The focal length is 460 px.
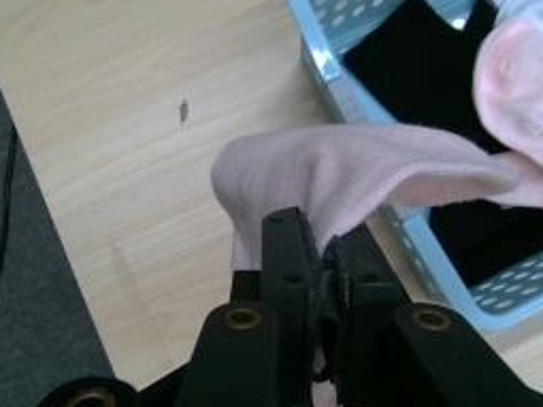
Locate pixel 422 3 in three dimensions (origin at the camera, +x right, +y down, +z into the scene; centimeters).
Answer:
(10.5, -13.9, 32.6)

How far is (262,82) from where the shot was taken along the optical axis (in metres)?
0.330

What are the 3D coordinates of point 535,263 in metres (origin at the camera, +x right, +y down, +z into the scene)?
(0.157, 0.036, 0.273)

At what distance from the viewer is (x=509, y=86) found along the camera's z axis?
0.284 m

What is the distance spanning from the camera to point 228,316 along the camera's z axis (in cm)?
7.4

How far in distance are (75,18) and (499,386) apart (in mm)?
367

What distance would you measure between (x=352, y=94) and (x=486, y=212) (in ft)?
0.426

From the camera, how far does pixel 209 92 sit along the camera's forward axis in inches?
12.96

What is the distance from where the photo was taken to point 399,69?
31.8 cm

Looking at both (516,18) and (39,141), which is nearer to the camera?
(516,18)

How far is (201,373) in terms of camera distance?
6.1 cm

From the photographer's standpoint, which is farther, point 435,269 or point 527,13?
point 527,13

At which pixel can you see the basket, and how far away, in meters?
(352, 96), 0.236 meters

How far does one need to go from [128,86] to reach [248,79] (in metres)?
0.085

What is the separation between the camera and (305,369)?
0.267ft

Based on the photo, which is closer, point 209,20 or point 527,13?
point 527,13

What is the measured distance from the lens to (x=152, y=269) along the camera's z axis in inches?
12.17

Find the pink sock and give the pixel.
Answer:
[352, 169]

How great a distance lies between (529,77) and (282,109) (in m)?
0.155
